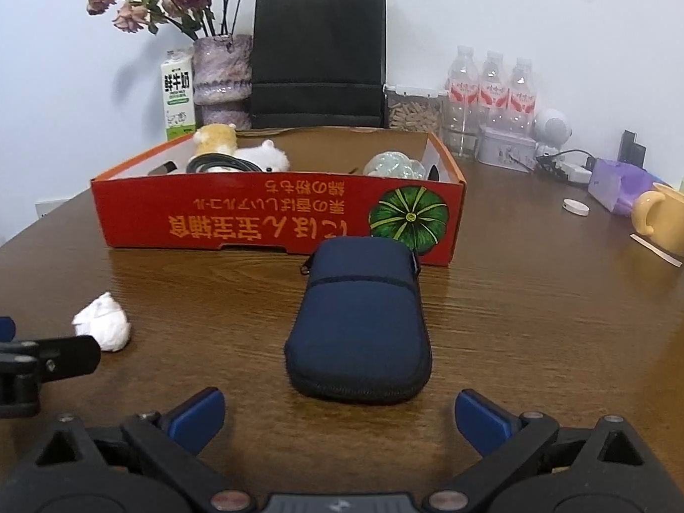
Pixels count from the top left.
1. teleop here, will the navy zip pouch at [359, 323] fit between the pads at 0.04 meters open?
No
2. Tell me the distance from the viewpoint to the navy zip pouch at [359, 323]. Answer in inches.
7.4 inches
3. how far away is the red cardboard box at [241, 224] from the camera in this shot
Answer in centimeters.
28.5 centimeters
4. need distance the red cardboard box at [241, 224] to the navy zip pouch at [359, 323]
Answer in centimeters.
15.1 centimeters
